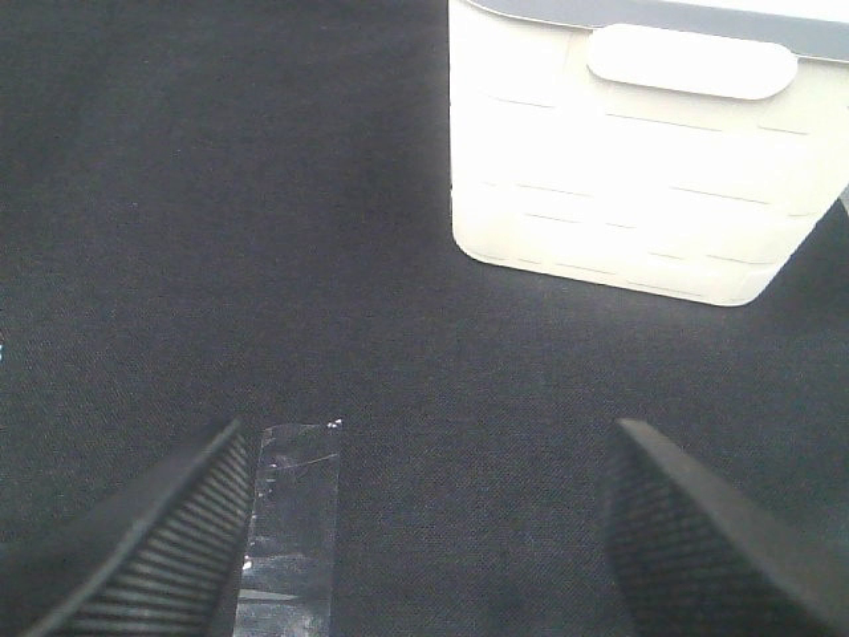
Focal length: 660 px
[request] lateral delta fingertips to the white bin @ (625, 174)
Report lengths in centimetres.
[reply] 11.2 cm right
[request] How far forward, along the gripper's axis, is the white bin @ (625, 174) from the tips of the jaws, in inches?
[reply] about 9.9 in
